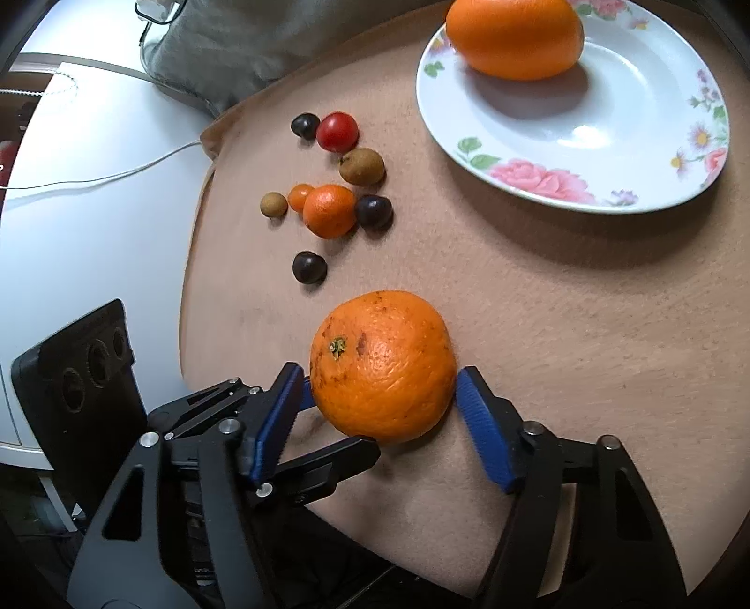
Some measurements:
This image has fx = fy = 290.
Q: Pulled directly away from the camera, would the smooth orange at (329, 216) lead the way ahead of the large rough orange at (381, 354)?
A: yes
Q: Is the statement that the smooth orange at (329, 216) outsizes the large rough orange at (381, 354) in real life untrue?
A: yes
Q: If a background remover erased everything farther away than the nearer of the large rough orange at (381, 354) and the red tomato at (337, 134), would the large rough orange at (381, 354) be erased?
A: no
